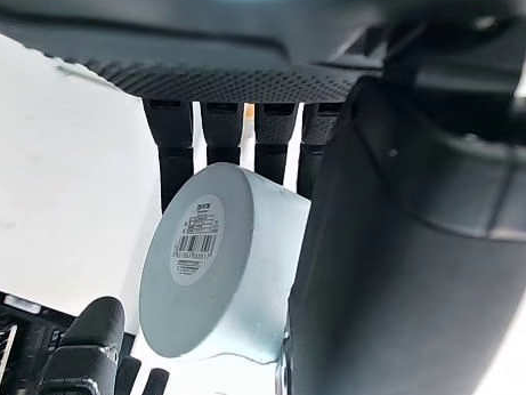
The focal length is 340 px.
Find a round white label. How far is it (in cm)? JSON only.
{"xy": [197, 235], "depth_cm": 12.2}
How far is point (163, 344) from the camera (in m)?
0.113
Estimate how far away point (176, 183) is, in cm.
16.3
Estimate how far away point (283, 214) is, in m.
0.114
